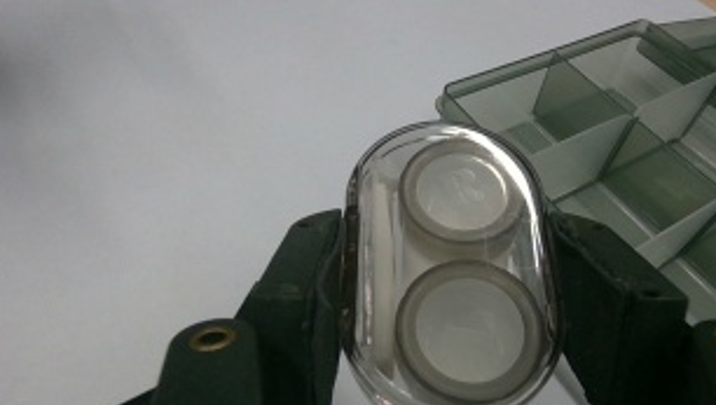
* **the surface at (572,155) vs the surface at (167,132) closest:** the surface at (572,155)
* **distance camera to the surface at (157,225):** 21.1 cm
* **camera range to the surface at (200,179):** 22.7 cm
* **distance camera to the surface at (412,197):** 8.5 cm
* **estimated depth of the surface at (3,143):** 23.8 cm
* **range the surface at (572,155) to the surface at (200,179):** 15.6 cm
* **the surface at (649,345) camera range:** 6.5 cm
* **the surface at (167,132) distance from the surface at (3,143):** 6.8 cm
